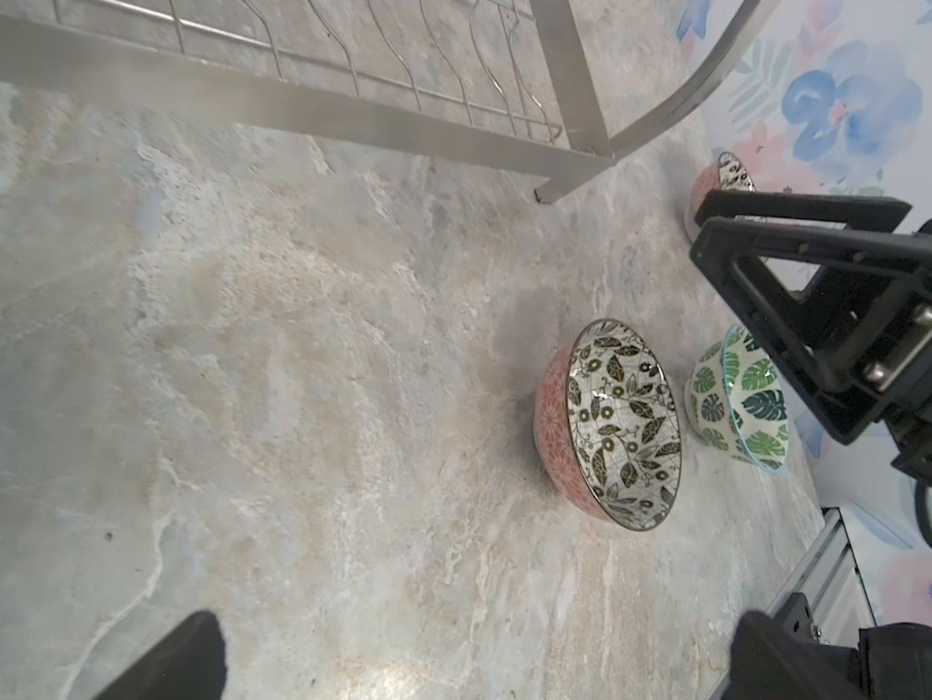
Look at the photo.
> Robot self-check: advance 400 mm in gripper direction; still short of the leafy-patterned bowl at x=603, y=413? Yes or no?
No.
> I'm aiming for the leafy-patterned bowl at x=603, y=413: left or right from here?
right
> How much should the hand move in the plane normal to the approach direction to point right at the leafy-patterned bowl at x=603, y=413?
Right: 87 mm and down: 123 mm.
